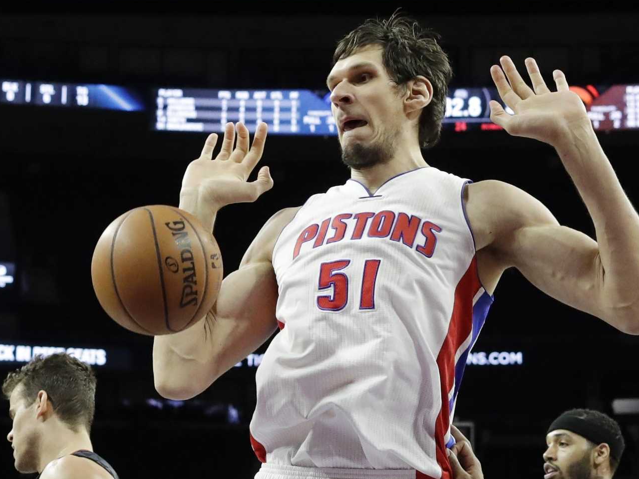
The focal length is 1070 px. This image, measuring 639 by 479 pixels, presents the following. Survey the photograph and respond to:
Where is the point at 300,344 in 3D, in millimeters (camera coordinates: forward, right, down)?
(2472, -43, 241)

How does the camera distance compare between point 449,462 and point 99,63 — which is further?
point 99,63

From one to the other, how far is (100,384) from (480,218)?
590 inches

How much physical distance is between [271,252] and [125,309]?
46cm

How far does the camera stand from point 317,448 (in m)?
2.41

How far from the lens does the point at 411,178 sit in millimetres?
2695

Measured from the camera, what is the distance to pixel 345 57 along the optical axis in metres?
2.81

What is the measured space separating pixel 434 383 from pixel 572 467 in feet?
12.4

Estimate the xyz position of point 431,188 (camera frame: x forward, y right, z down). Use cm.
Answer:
(266, 28, -13)

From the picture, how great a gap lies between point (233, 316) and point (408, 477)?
0.70 m

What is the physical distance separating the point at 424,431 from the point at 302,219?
26.5 inches

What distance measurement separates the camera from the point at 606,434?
6.08 meters

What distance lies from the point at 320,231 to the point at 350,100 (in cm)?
34

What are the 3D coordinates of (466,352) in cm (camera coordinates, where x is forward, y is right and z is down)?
(264, 36, 28)

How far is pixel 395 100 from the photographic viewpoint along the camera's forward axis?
275cm

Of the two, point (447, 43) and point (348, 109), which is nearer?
point (348, 109)

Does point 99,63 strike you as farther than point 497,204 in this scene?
Yes

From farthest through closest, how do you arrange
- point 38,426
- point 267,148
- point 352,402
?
point 267,148 → point 38,426 → point 352,402

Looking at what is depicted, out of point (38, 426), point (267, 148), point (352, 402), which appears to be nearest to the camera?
point (352, 402)

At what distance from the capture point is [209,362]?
9.12 feet

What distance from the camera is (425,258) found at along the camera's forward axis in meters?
2.52

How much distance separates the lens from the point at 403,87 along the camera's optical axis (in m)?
2.76

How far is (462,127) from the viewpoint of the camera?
13.5m
